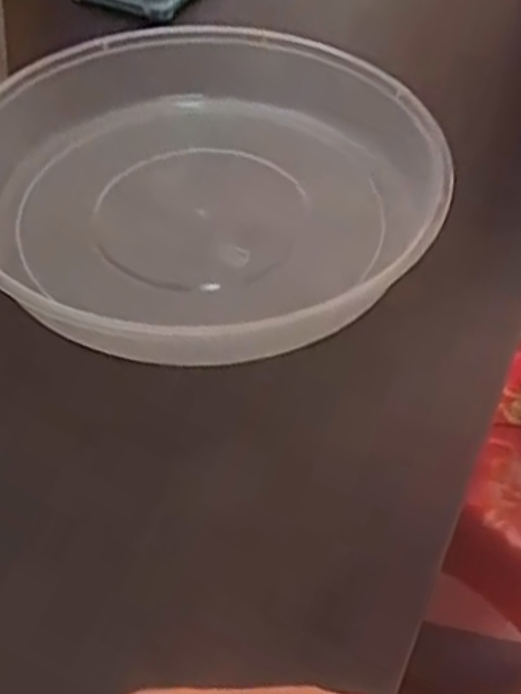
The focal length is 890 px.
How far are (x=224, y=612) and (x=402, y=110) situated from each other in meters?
0.277

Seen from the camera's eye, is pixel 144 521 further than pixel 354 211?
No

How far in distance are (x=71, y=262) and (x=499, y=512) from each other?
0.427 metres

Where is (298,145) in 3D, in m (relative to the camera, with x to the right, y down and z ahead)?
(0.021, -0.111, 0.504)

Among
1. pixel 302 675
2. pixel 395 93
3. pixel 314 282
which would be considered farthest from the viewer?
pixel 395 93

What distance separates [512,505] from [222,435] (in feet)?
1.354

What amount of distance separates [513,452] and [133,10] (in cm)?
44.6

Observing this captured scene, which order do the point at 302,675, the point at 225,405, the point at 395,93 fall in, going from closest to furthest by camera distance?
the point at 302,675 < the point at 225,405 < the point at 395,93

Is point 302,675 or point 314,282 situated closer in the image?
point 302,675

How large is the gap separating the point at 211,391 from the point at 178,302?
62mm

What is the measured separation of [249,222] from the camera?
18.01 inches

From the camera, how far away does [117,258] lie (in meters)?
0.432

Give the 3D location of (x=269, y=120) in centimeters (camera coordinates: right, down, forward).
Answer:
(0.5, -12.8, 51.6)

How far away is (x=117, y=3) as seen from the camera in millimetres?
607

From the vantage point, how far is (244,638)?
32.9 centimetres

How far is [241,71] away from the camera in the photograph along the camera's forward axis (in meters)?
0.521

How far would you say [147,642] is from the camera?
328 mm

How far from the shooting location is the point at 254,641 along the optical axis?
0.329m

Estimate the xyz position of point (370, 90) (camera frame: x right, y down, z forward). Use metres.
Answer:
(0.059, -0.137, 0.491)

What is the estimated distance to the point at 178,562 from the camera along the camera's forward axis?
1.107 ft

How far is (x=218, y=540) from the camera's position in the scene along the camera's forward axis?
13.41 inches

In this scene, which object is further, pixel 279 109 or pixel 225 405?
pixel 279 109
